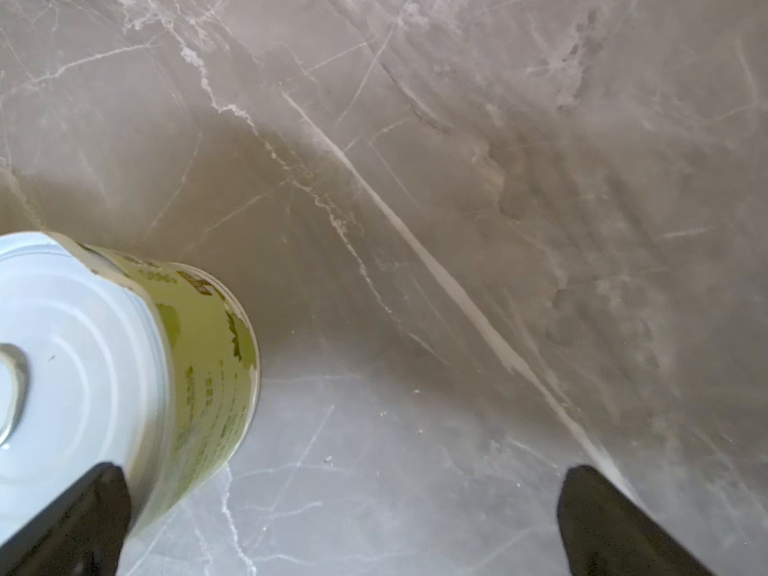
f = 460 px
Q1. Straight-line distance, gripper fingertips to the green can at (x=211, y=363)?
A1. About 0.048 metres straight-line.

